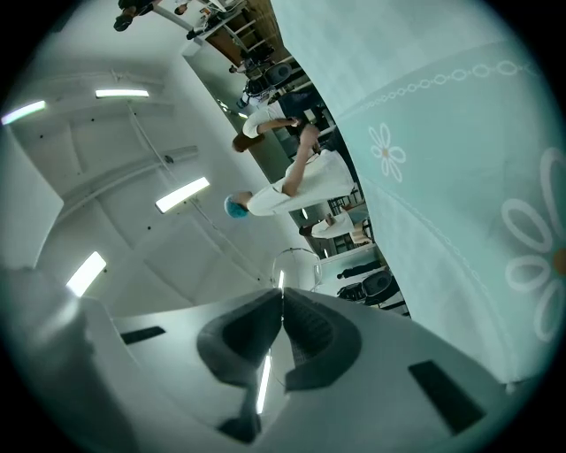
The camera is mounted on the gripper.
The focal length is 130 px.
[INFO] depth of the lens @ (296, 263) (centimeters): 510.0
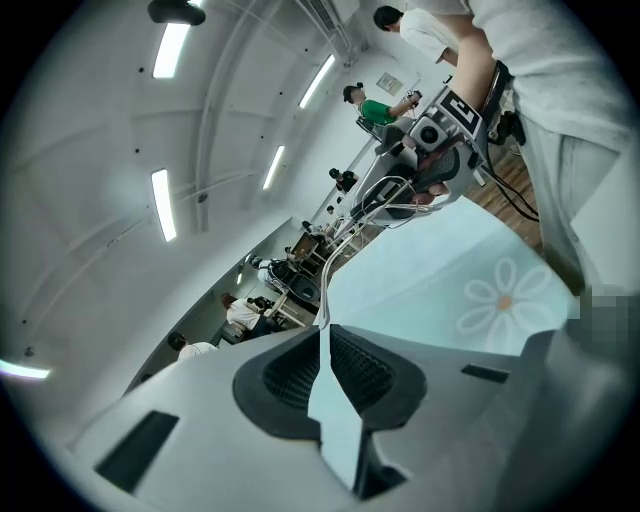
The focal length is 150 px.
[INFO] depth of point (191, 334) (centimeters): 411.7
